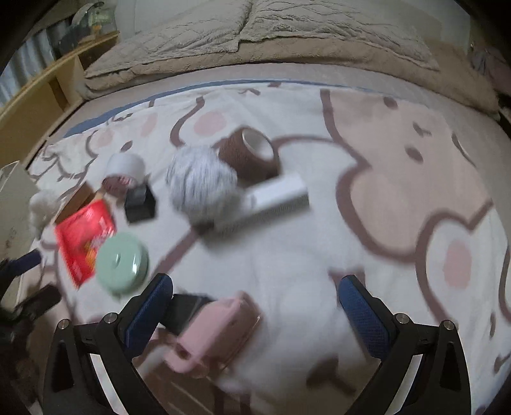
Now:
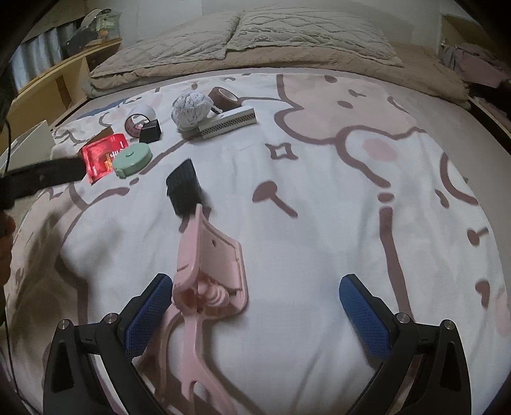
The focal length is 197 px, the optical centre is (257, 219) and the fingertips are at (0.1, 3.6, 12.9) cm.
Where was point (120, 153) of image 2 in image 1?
[103, 247]
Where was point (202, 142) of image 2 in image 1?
[222, 243]
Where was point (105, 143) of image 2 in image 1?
[81, 222]
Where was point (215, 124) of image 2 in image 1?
[240, 218]
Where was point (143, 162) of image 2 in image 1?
[138, 279]
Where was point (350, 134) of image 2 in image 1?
[434, 235]
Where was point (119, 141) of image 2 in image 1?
[100, 218]
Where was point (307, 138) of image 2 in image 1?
[385, 251]
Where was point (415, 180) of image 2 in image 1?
[478, 312]
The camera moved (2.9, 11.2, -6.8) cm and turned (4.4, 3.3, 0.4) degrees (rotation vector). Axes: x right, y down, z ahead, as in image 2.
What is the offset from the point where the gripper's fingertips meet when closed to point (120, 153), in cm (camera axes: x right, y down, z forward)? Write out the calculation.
Match in image 1: (103, 247)
Lens distortion: too large to triangulate
Depth ~ 18.2 cm
Right of the camera ~ -16.3 cm
Down from the camera ~ -7.8 cm
From the fingertips = (right, down, depth) - fingertips = (-16.3, -7.8, 18.2) - (0.1, 3.6, 12.9) = (-16.4, -11.4, 5.3) cm
Between the fingers? no
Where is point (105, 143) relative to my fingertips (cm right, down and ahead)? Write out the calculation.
Match in image 1: (81, 222)
Lens distortion: too large to triangulate
Depth ~ 18.5 cm
Right of the camera ~ -19.9 cm
Down from the camera ~ -10.0 cm
From the fingertips = (right, down, depth) - fingertips = (-19.9, -10.0, 18.5) - (0.1, 3.6, 12.9) = (-20.0, -13.6, 5.6) cm
Between the fingers? no
